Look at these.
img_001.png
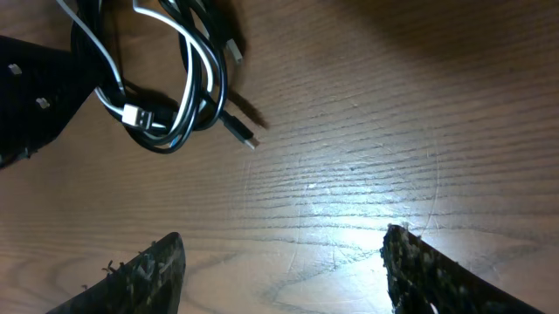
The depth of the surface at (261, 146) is 19.7 centimeters.
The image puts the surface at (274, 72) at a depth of 17.8 centimeters.
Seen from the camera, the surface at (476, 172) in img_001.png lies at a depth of 15.6 centimeters.
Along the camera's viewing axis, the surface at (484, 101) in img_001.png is 14.5 centimeters out.
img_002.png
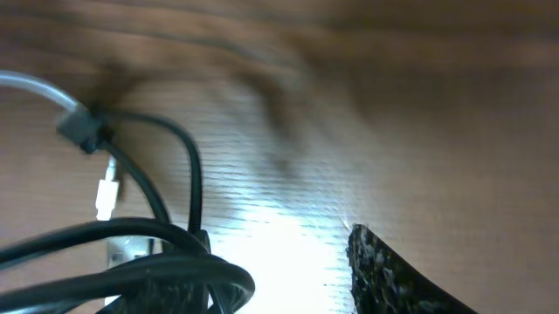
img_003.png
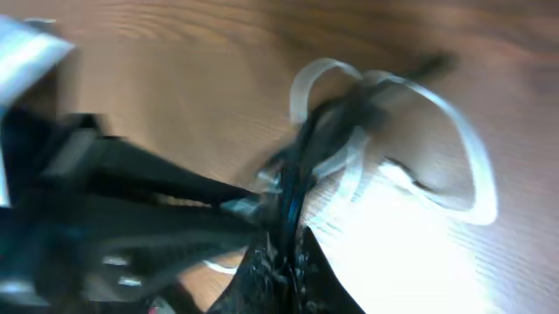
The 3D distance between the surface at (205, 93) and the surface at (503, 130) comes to 30.5 centimeters.
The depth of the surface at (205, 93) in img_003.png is 36.2 centimeters.
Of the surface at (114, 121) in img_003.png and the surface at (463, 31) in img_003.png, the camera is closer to the surface at (463, 31) in img_003.png.
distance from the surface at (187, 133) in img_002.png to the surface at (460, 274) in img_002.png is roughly 17.3 centimeters
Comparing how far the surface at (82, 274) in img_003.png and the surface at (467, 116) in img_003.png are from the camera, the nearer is the surface at (82, 274) in img_003.png.
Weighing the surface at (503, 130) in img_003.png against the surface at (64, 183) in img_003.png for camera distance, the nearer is the surface at (64, 183) in img_003.png.
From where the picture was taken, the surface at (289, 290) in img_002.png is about 17.6 centimeters away.
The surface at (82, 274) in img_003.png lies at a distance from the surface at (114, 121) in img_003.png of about 51.7 centimeters.
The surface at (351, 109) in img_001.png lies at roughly 16.9 centimeters from the camera.
